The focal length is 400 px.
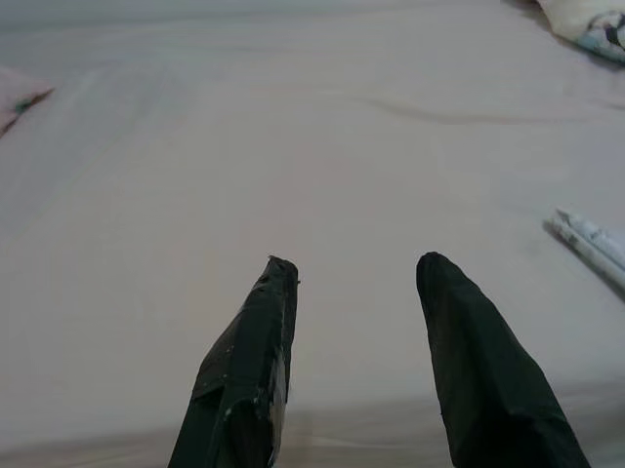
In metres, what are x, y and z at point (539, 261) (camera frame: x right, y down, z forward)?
(0.208, 0.029, 0.372)

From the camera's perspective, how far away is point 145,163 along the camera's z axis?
508 mm

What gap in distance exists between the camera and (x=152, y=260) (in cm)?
39.3

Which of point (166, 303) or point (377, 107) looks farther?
point (377, 107)

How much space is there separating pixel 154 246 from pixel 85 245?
0.076 metres

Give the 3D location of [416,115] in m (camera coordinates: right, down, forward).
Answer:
(0.140, -0.163, 0.561)

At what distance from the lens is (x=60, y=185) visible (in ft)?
1.592

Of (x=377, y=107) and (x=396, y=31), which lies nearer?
(x=377, y=107)

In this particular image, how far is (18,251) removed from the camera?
1.355 feet

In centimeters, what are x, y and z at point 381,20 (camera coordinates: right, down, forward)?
(13.3, -43.8, 82.8)

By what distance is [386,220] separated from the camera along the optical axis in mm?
419

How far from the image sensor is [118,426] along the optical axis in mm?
290

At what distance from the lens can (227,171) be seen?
1.603ft

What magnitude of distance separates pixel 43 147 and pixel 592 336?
2.196 feet

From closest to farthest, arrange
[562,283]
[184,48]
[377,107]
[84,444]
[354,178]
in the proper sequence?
[84,444], [562,283], [354,178], [377,107], [184,48]

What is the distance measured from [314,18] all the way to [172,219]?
0.628 metres

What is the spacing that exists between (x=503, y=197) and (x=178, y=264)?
348mm

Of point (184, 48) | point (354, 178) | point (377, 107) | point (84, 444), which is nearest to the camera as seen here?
point (84, 444)

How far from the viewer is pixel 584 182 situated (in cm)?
44.3

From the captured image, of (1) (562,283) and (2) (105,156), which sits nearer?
(1) (562,283)

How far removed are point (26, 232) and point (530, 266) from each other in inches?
20.44

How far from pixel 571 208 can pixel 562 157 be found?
9.5cm

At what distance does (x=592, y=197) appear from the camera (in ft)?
1.394
